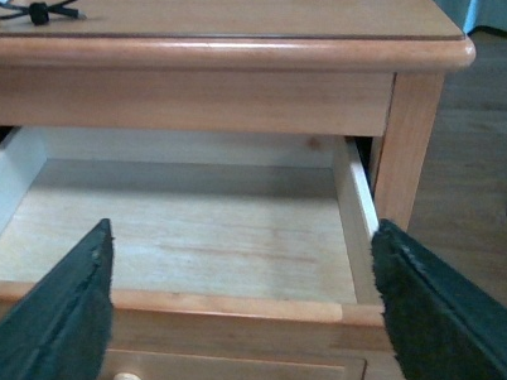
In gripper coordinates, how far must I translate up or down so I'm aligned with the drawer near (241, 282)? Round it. Move the gripper 0.27 m down.
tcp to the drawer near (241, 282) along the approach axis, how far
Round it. Still 0.23 m.
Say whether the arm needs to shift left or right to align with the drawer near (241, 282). Right, that's it.
